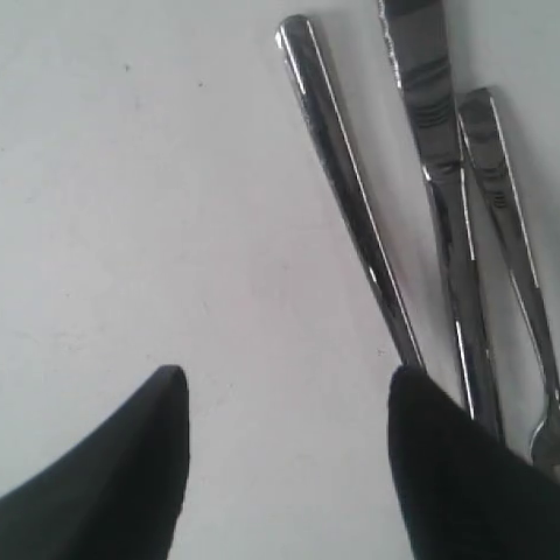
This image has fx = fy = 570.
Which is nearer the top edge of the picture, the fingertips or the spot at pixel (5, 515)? the fingertips
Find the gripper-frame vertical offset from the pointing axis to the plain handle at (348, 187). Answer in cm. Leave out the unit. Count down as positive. -3.3
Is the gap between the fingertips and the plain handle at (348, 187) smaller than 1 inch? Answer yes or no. no
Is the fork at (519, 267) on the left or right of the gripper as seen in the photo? right
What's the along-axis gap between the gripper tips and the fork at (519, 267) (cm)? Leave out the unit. 5.7
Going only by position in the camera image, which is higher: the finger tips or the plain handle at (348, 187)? the plain handle at (348, 187)
